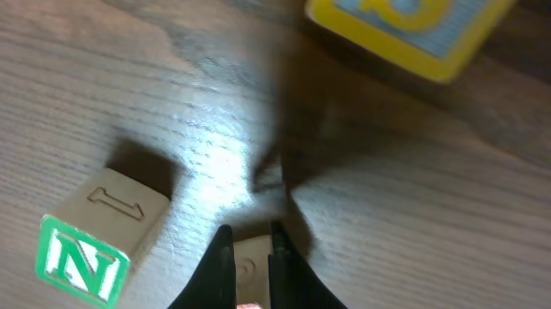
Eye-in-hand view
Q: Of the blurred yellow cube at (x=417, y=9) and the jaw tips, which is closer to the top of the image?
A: The blurred yellow cube at (x=417, y=9) is closer to the top edge than the jaw tips.
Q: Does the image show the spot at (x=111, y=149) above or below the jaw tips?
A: The spot at (x=111, y=149) appears above the jaw tips in the image.
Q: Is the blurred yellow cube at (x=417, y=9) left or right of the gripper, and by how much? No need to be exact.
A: Looks like 3 cm to the right.
